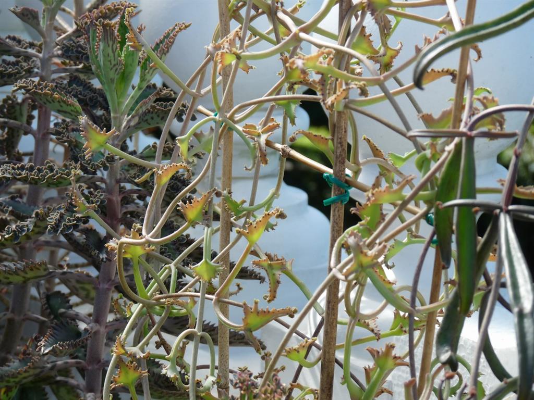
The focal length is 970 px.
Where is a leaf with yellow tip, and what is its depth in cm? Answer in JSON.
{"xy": [263, 315], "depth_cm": 60.8}
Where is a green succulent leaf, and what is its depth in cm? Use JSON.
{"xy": [466, 228], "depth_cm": 50.8}
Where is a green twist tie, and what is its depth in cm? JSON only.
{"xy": [339, 184], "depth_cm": 61.3}
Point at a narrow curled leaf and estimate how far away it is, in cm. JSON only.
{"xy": [444, 197], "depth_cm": 52.7}
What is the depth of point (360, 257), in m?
0.53
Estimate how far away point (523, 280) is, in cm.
47.1
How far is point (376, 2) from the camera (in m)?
0.56
